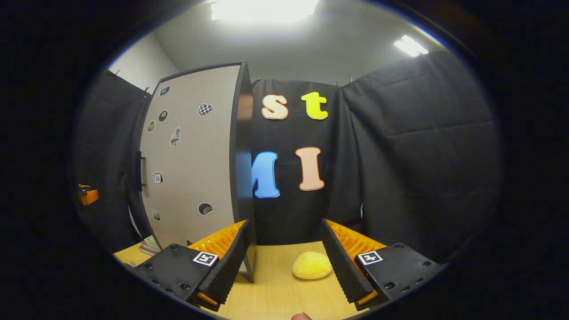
camera depth of point (x=342, y=252): 3.0 in
sensor-to-point (x=298, y=268) distance: 17.2 in
point (x=220, y=93) depth (from camera): 13.9 in
point (x=195, y=123) distance from viewpoint: 13.2 in
